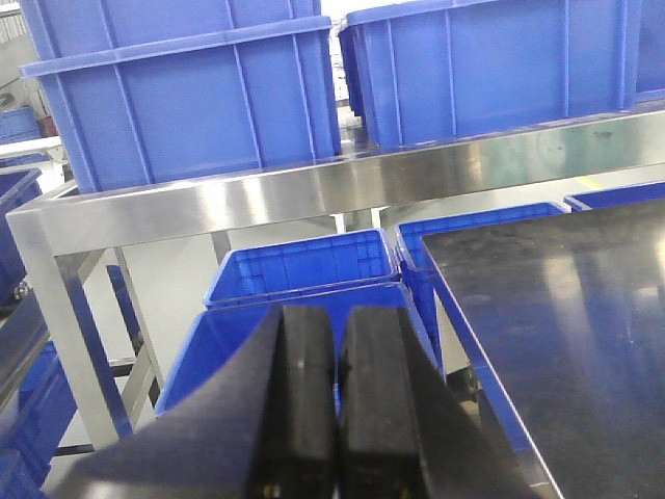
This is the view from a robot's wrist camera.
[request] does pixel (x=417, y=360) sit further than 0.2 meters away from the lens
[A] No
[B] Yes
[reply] A
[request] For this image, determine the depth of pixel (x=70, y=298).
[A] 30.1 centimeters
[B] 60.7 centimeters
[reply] B
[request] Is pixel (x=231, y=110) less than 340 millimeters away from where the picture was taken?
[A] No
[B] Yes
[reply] A
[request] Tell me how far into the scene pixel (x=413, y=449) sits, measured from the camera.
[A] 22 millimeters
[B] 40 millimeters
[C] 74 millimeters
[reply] C
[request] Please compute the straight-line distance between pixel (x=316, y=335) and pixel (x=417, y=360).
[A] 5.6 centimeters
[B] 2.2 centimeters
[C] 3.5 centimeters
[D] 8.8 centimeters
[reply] B
